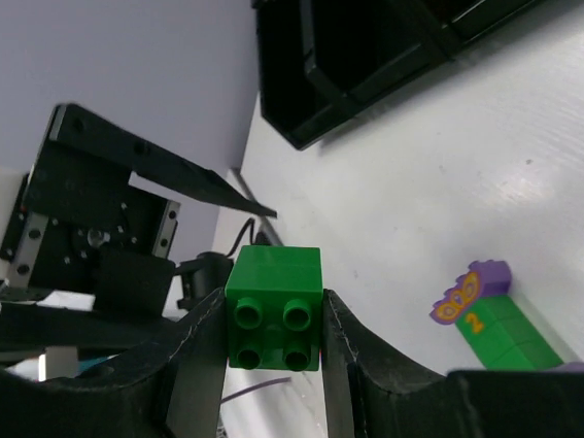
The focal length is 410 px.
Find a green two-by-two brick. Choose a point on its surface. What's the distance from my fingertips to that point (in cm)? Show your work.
Where the fingertips would meet: pixel (275, 295), depth ≈ 14.9 cm
Green two-by-two brick: pixel (499, 332), depth ≈ 27.1 cm
Ahead = object depth - fingertip depth = 27.1 - 14.9 = 12.2 cm
Right of the fingertips ≈ 14.6 cm
Down from the fingertips ≈ 4.0 cm
Straight-line distance = sqrt(ahead^2 + right^2 + down^2) = sqrt(12.2^2 + 14.6^2 + 4.0^2) = 19.4 cm
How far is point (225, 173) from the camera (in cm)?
81.9
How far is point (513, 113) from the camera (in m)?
0.287
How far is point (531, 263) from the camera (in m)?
0.279
